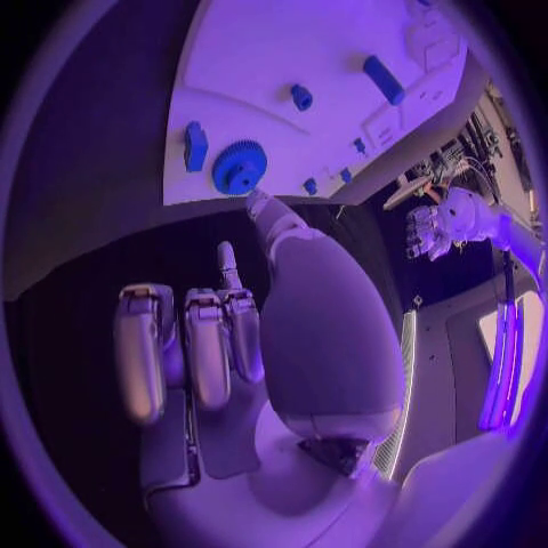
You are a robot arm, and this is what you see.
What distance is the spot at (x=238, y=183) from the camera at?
~0.147 m
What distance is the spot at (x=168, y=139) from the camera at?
~0.086 m
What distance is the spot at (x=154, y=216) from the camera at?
~0.152 m
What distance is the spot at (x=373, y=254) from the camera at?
~1.588 m
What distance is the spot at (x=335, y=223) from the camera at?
~1.172 m
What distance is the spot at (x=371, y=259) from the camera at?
~1.493 m
